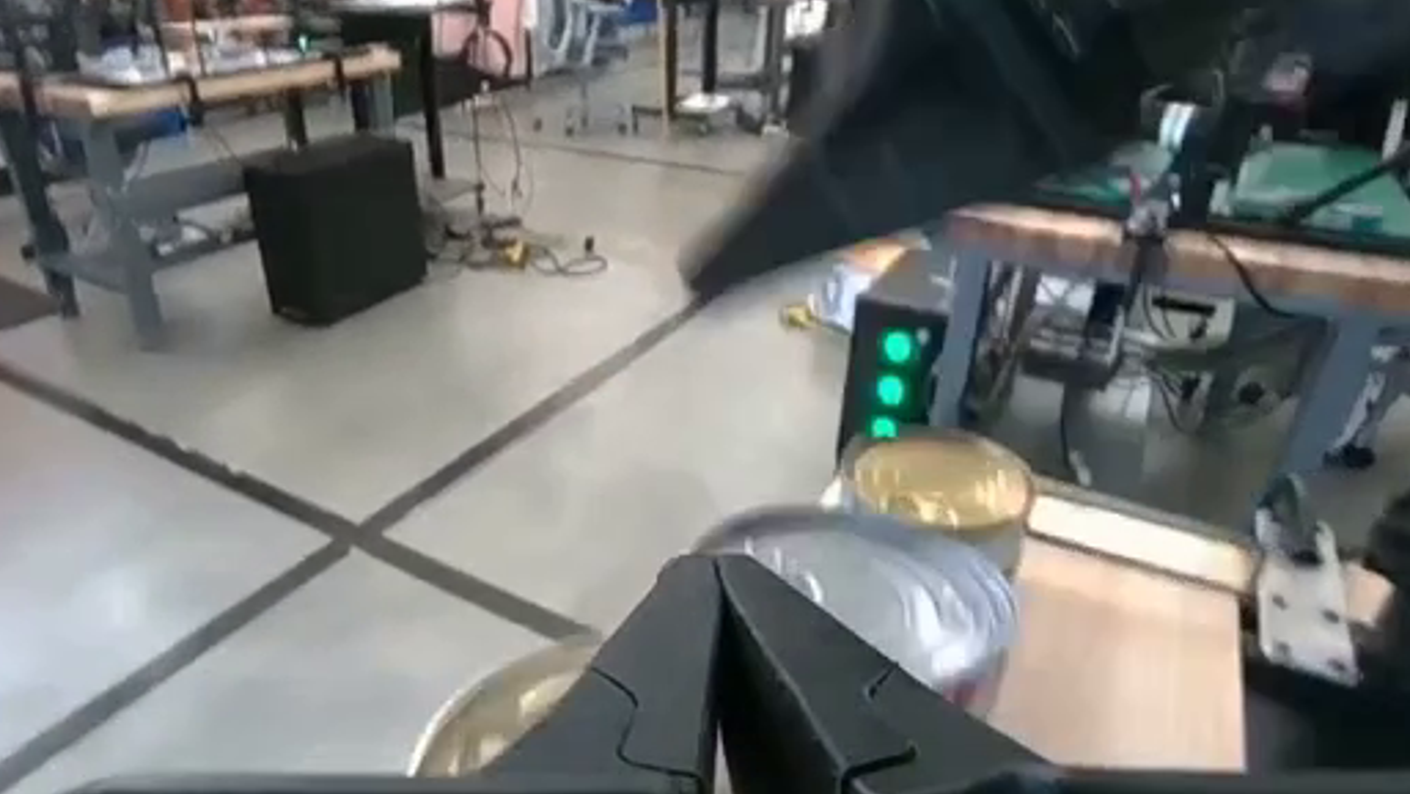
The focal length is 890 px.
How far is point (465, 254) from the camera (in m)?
3.75
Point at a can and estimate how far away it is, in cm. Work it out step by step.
Pixel: (938, 479)
Edges: (853, 445), (1027, 521)
Size in pixels = sqrt((1027 - 853)**2 + (521 - 445)**2) = 190 px
Actual size ~ 8.4 cm
Distance = focal length * actual size / size in pixels = 890 * 8.4 / 190 = 39.3 cm
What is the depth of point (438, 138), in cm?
412.5
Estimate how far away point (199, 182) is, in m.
3.04
